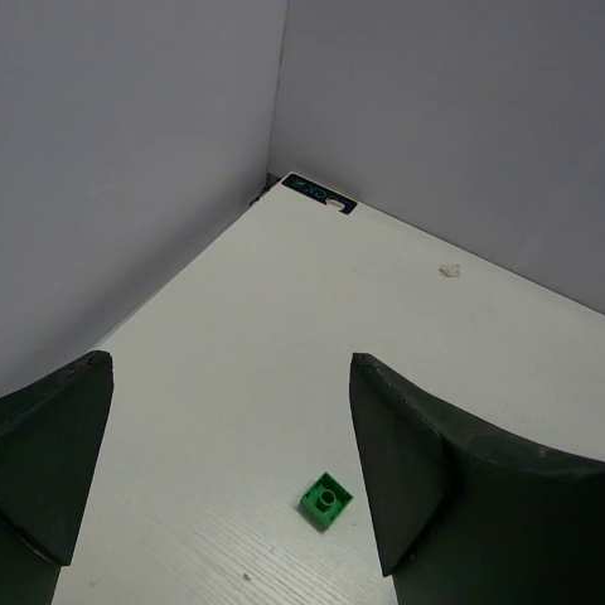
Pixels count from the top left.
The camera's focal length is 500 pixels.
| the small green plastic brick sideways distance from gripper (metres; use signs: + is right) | +0.075 |
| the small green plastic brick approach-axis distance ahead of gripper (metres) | 0.061 |
